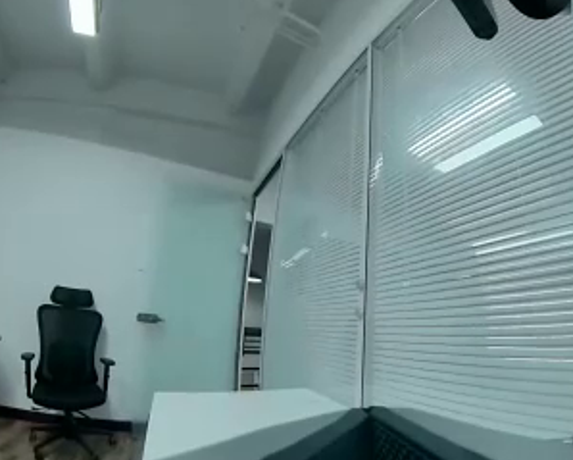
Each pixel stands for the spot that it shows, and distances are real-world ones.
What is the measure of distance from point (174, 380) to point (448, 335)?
2555 millimetres

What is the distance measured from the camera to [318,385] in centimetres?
107.8

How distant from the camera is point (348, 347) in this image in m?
0.944

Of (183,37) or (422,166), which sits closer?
(422,166)

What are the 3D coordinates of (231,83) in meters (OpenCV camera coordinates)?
(-0.640, -1.593, 3.148)

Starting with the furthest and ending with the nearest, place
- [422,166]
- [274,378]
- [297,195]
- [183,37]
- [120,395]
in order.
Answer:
1. [183,37]
2. [120,395]
3. [297,195]
4. [274,378]
5. [422,166]

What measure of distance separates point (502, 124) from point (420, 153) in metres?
0.295

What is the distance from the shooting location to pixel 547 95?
48.0 cm

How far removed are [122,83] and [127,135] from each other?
27.84 inches

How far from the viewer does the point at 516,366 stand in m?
0.416

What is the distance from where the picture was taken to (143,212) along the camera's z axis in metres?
2.776

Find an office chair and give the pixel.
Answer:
(70, 358)

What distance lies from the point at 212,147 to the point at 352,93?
2123 mm

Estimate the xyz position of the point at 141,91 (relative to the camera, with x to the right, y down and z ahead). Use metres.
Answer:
(-1.653, -1.542, 3.141)

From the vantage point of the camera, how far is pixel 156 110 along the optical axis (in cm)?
313.8

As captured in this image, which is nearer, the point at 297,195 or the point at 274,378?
the point at 274,378

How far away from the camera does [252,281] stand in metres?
2.903

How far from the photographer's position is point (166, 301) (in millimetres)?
2607
